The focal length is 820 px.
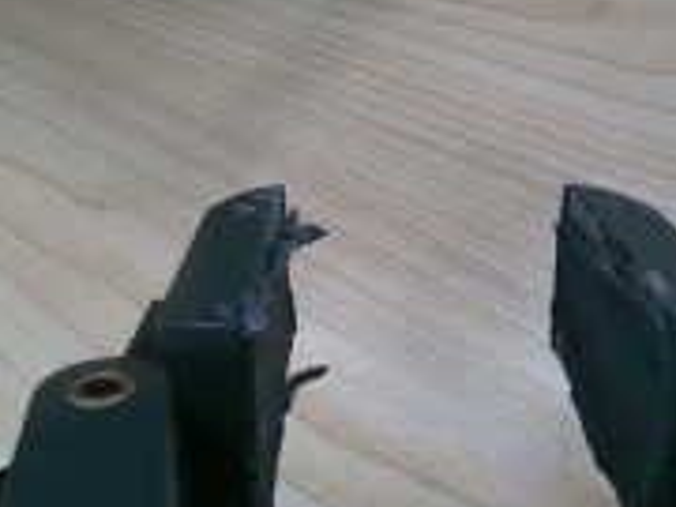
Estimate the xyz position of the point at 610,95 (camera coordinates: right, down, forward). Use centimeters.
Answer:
(5.9, -3.4, 17.4)

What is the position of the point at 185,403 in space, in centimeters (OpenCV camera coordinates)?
(-1.4, 1.4, 7.6)

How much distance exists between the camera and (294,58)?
202 millimetres

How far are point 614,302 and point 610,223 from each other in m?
0.012

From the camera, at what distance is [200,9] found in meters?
0.217

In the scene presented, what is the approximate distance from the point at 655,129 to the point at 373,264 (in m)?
0.066

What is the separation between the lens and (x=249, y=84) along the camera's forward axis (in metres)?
0.204

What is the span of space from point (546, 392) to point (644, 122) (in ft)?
0.200

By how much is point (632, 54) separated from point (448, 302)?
0.069 meters

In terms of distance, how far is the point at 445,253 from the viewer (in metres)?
0.172

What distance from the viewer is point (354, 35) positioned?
19.9 centimetres

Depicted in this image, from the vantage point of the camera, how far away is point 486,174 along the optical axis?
0.176 m

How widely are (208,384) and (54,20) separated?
0.189m

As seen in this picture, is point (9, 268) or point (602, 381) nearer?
point (602, 381)

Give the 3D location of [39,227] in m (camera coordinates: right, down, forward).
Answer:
(-0.075, -0.007, 0.207)

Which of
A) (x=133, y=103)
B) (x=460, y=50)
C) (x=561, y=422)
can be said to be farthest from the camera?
(x=133, y=103)

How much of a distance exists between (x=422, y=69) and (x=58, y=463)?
5.75 inches

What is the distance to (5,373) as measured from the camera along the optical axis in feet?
0.637

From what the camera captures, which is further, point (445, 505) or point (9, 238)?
point (9, 238)

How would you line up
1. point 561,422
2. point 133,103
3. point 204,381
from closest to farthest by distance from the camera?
point 204,381 → point 561,422 → point 133,103

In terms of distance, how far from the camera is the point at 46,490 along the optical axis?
6.1 cm

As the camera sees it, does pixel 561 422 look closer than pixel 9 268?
Yes

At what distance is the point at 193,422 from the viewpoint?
77 millimetres
